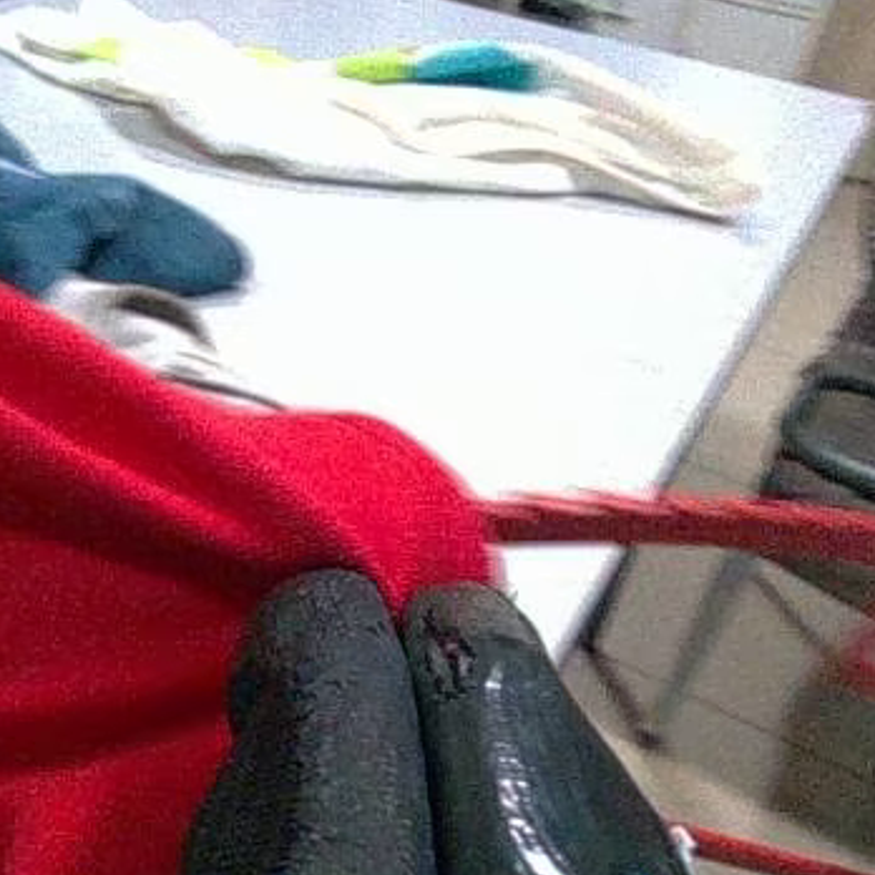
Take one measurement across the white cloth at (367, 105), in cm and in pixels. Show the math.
Actual size ~ 47.1 cm
Edge pixels: (25, 64), (734, 149)
Size in pixels = sqrt((734 - 25)**2 + (149 - 64)**2) = 714 px
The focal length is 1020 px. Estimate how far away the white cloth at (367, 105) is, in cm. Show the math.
Depth = focal length * actual size / size in pixels = 1020 * 47.1 / 714 = 67.3 cm
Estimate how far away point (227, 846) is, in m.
0.06
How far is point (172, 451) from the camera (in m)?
0.10
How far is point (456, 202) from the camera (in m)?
0.58
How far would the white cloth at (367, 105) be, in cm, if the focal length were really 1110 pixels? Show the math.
Depth = focal length * actual size / size in pixels = 1110 * 47.1 / 714 = 73.2 cm
